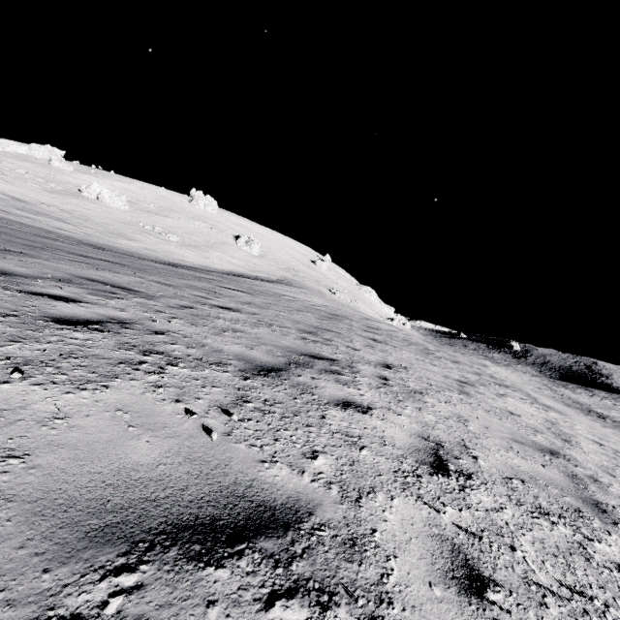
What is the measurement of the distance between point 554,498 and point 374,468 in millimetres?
2376

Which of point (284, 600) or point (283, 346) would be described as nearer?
point (284, 600)

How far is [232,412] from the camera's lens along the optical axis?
2.60 m

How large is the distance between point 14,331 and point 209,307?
14.0 ft

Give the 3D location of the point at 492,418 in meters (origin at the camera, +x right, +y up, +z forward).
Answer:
(3.51, -2.09, 5.96)

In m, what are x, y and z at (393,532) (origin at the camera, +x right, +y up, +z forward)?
(0.50, -1.33, 1.86)

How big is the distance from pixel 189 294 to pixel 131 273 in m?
1.94

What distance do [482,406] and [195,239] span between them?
53.5 meters

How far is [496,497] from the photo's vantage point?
2.82 meters

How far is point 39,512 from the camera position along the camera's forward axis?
126 centimetres

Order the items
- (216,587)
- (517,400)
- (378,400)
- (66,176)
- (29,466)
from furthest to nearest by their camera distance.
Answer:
(66,176) → (517,400) → (378,400) → (29,466) → (216,587)

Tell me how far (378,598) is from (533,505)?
2462mm

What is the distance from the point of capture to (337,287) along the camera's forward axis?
73.8 m

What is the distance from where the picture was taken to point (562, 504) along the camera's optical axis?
3.25m

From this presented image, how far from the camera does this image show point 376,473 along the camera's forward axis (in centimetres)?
244

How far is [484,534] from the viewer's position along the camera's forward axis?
2.19 meters

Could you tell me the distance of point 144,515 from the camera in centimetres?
141

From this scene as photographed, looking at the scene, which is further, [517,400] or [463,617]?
[517,400]

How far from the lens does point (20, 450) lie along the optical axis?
1531 mm

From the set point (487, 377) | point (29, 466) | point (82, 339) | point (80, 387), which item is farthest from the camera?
point (487, 377)

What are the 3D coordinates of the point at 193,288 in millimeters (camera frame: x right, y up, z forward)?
(-3560, 665, 9453)

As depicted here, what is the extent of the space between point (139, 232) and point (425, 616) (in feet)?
161
